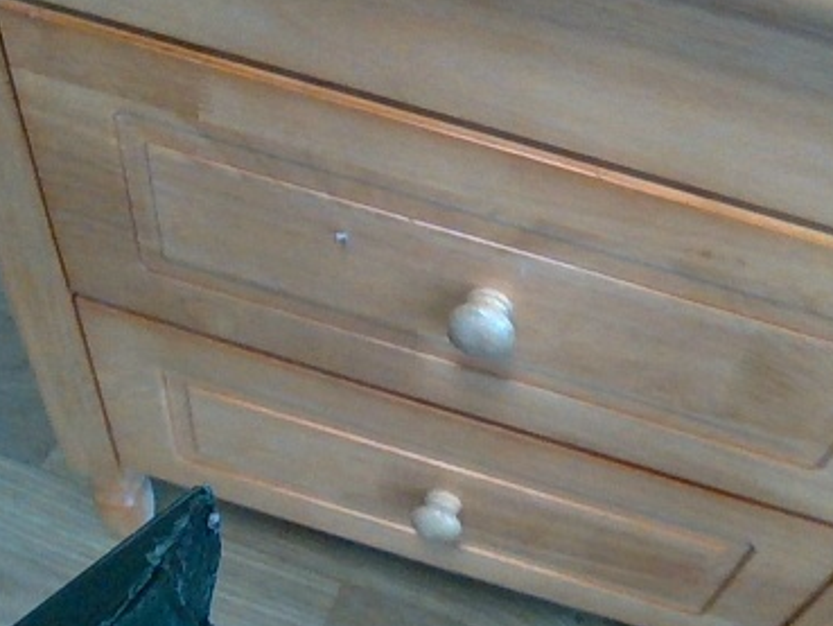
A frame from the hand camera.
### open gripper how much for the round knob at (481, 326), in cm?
2.2 cm.

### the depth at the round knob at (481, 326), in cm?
32.6 cm.

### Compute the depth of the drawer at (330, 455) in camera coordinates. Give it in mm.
451 mm.

